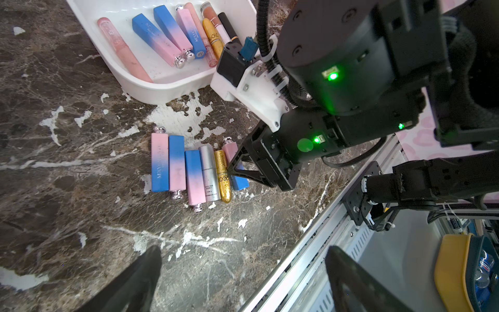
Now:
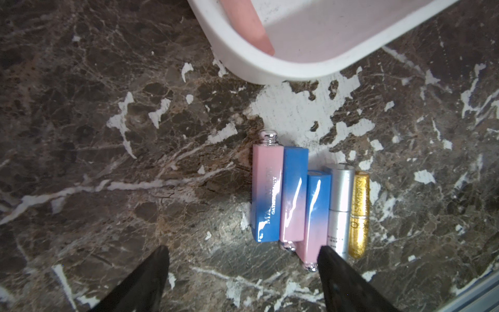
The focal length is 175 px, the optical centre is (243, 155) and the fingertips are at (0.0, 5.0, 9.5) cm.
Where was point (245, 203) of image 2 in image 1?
[146, 175]
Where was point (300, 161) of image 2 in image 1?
[179, 142]
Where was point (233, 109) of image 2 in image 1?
[136, 118]
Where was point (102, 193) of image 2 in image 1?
[25, 170]
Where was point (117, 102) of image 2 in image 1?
[50, 111]
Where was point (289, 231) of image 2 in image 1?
[175, 182]
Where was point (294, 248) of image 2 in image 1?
[186, 204]
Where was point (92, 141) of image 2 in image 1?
[24, 134]
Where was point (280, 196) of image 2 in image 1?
[167, 161]
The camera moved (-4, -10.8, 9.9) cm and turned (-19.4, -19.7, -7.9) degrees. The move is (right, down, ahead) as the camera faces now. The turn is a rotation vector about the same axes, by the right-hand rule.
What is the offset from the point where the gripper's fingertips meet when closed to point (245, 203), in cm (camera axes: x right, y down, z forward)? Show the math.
Match in image 1: (146, 175)
Lens distortion: small
Corrected for the turn = (146, 175) rotated by (19.4, 19.7, 7.9) degrees = (215, 107)
Disparity in y = 107 - 203 = -96 px
Pixels from centre = 107 - 155 = -48 px
Depth = (focal length * move down - pixels from centre * move ahead) / disparity = (175 * (-10.8) - (-48) * 9.9) / (-96) = (-1890 - (-475.2)) / (-96) = -1414.8 / (-96) = 14.7 cm
Right of the camera ~ 0.1 cm
Down from the camera ~ 3.8 cm
From the fingertips = (right, down, depth) - fingertips = (0.1, 3.8, 14.7) - (0.0, 5.0, 9.5) = (0.1, -1.2, 5.2) cm
Would the fingertips close on that exact spot? no
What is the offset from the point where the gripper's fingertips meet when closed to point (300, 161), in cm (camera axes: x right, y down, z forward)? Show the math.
Match in image 1: (179, 142)
Lens distortion: small
Corrected for the turn = (179, 142) rotated by (19.4, 19.7, 7.9) degrees = (246, 76)
Disparity in y = 76 - 161 = -85 px
Pixels from centre = 76 - 155 = -79 px
Depth = (focal length * move down - pixels from centre * move ahead) / disparity = (175 * (-10.8) - (-79) * 9.9) / (-85) = (-1890 - (-782.1)) / (-85) = -1107.9 / (-85) = 13.0 cm
Right of the camera = (x - centre x) * depth / focal length = (300 - 243) * 13.0 / 175 = 4.2 cm
Down from the camera = (y - centre y) * depth / focal length = (161 - 155) * 13.0 / 175 = 0.4 cm
From the fingertips = (right, down, depth) - fingertips = (4.2, 0.4, 13.0) - (0.0, 5.0, 9.5) = (4.2, -4.6, 3.5) cm
Would the fingertips close on that exact spot? no
